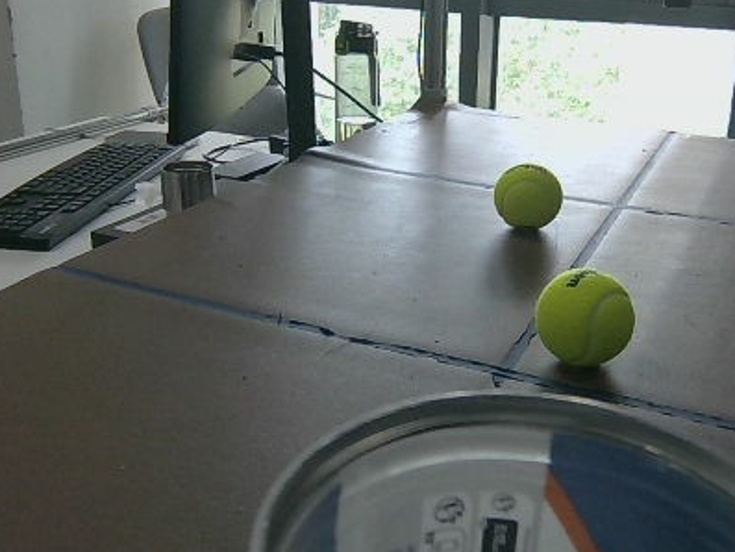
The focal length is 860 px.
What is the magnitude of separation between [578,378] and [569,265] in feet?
0.663

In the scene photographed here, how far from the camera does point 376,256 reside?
2.552ft

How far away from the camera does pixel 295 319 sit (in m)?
0.662

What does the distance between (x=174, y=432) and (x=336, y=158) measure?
61.9 cm

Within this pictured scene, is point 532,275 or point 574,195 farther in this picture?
point 574,195

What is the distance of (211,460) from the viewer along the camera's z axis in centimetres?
49.5

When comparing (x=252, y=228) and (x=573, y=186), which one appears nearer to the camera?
(x=252, y=228)

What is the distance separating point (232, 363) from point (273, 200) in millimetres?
362

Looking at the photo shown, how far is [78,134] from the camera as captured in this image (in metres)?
1.584

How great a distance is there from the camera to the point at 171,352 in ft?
2.015

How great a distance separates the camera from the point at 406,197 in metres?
0.940

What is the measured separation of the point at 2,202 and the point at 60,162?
267 mm

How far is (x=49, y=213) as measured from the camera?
1.125 meters

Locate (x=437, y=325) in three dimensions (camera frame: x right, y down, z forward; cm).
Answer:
(5.3, 3.7, 65.0)

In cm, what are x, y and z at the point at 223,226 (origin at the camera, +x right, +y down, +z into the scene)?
(-13.9, -4.8, 85.1)

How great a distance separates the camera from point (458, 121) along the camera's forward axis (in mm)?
1298

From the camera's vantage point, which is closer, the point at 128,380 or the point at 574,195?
the point at 128,380

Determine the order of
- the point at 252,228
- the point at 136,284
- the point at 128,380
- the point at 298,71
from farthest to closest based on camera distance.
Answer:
the point at 298,71, the point at 252,228, the point at 136,284, the point at 128,380

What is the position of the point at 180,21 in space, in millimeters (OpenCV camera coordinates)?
(-203, -278, 946)

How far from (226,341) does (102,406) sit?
0.104 metres

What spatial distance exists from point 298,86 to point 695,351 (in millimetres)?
754

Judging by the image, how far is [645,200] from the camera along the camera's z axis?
0.937m

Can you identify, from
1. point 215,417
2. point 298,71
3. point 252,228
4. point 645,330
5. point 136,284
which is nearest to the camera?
point 215,417
